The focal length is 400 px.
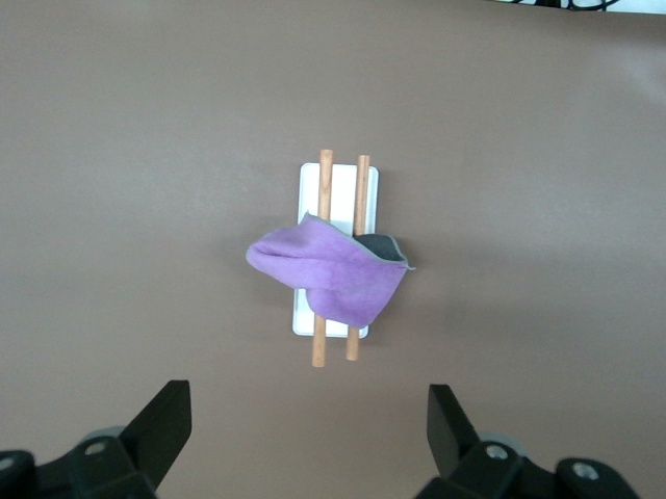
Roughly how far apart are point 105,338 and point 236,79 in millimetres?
412

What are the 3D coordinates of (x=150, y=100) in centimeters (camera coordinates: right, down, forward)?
(-25.5, -21.1, 55.0)

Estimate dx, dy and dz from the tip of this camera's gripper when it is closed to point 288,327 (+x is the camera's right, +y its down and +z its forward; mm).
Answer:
(-58, 44, 415)

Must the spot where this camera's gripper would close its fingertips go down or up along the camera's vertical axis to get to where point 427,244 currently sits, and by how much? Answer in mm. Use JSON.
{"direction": "up", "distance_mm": 75}

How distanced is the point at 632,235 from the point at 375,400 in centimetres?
43.7

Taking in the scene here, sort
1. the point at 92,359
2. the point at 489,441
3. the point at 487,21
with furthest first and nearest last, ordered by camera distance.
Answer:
1. the point at 92,359
2. the point at 487,21
3. the point at 489,441

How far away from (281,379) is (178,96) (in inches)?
16.71

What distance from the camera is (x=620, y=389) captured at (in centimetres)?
58.7

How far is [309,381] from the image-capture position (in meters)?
0.59

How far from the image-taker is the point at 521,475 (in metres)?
0.10

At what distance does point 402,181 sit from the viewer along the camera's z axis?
562mm

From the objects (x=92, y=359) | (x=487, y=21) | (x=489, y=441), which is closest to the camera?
(x=489, y=441)

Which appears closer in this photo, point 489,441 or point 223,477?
point 489,441

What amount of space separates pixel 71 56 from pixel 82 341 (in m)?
0.40

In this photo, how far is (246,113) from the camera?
55.3cm

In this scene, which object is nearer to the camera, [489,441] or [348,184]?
[489,441]

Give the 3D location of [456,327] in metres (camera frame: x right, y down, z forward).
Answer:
(0.173, 0.107, 0.579)

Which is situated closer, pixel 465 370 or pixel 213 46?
pixel 213 46

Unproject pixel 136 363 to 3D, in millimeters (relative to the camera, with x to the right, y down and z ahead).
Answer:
(-289, 159, 582)

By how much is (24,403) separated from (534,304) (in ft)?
2.48

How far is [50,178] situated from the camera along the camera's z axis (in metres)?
0.56

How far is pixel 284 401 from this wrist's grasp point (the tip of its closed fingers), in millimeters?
456

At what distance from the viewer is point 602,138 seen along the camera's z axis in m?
0.56

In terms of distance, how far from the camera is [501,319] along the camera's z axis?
57.8 cm

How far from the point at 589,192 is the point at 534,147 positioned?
103 millimetres

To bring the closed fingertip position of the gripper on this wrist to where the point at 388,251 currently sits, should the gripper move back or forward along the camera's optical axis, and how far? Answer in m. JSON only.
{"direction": "forward", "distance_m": 0.317}

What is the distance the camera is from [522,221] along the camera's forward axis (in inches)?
22.32
